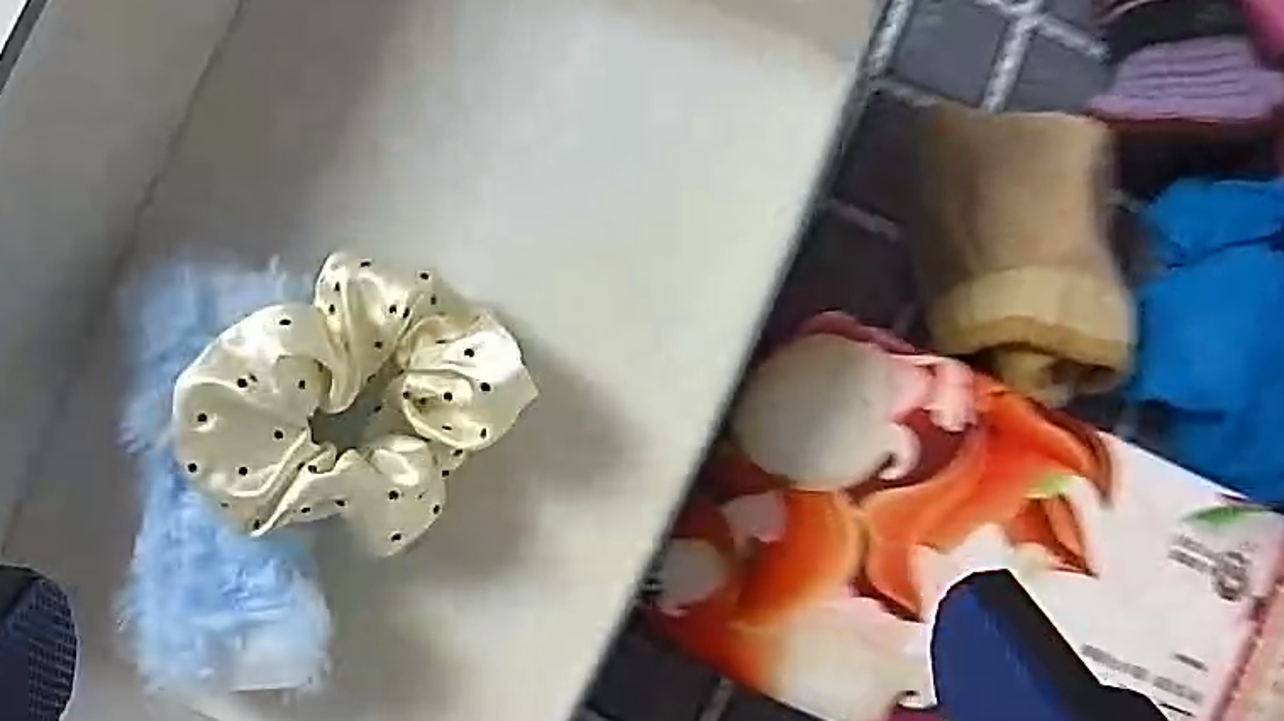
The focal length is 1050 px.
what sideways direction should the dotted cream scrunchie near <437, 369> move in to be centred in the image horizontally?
Right

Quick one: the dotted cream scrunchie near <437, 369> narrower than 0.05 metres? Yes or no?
No

